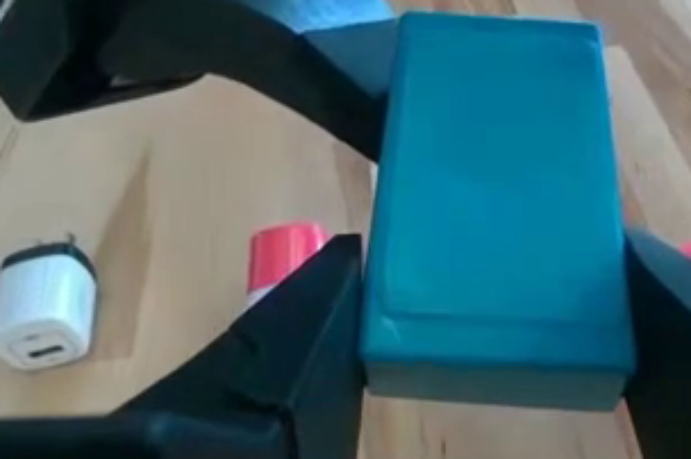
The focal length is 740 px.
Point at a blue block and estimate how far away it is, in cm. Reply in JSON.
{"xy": [496, 314], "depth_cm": 9.0}
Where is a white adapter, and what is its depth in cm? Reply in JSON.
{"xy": [42, 323], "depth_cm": 25.4}
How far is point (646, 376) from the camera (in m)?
0.087
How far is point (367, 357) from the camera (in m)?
0.088
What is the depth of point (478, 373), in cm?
8.9
